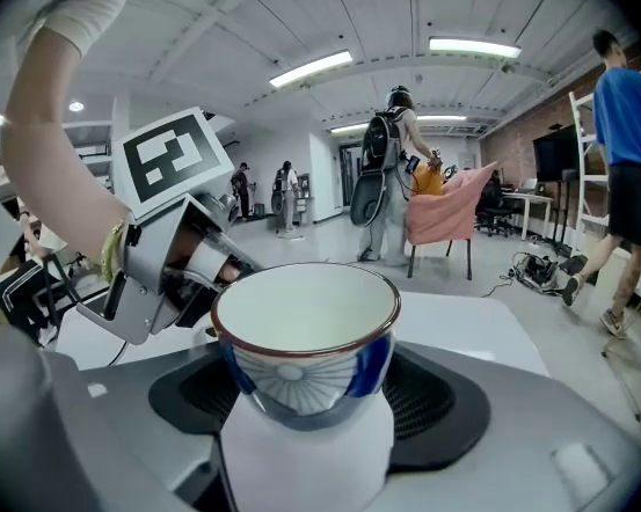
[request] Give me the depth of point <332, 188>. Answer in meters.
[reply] Approximately 5.42 m.
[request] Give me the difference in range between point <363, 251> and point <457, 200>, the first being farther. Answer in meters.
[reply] Approximately 0.69 m.
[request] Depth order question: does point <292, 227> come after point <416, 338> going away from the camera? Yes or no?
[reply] Yes.
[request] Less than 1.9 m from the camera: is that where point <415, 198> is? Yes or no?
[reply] Yes.
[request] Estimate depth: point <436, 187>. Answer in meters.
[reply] Approximately 1.38 m.
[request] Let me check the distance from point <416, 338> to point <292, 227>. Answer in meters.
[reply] Approximately 3.74 m.
